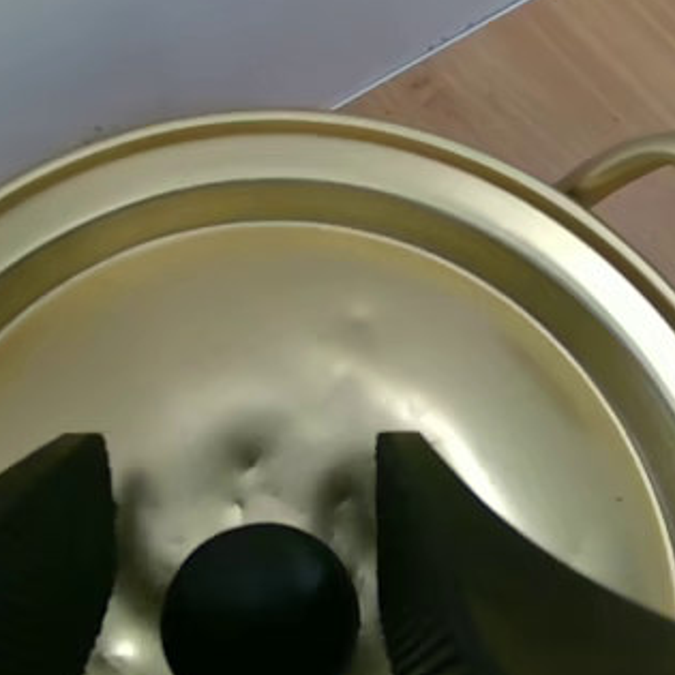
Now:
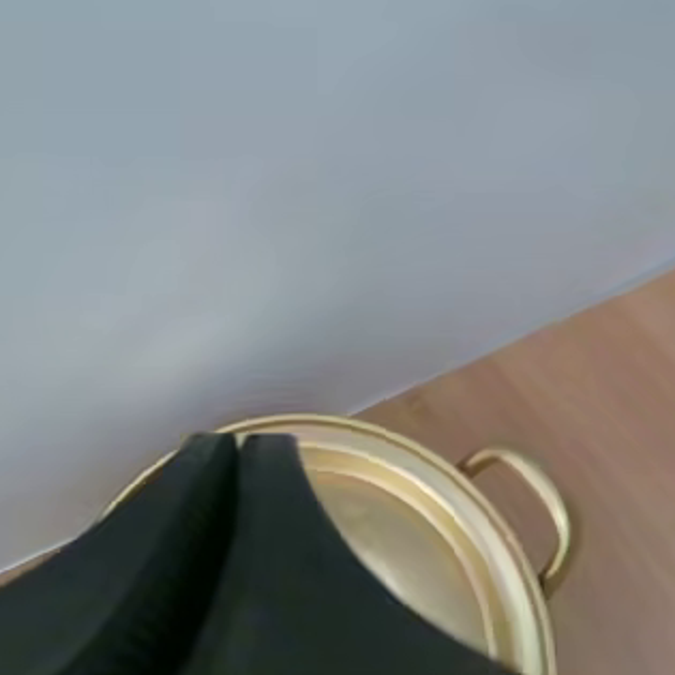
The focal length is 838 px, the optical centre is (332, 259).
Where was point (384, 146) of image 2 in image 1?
out of view
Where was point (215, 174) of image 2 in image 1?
out of view
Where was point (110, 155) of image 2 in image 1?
out of view
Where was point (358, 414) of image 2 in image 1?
[331, 117]
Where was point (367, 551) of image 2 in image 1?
[401, 383]
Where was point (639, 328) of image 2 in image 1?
out of view
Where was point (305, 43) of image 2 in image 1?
out of view
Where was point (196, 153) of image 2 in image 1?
out of view
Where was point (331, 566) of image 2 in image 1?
on the gripper
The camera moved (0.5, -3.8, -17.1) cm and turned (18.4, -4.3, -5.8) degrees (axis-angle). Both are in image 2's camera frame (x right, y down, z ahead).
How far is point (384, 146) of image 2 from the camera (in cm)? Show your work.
In image 1: out of view, so can't triangulate
Depth: about 26.7 cm
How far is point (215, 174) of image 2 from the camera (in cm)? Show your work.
In image 1: out of view, so can't triangulate
Depth: about 23.9 cm
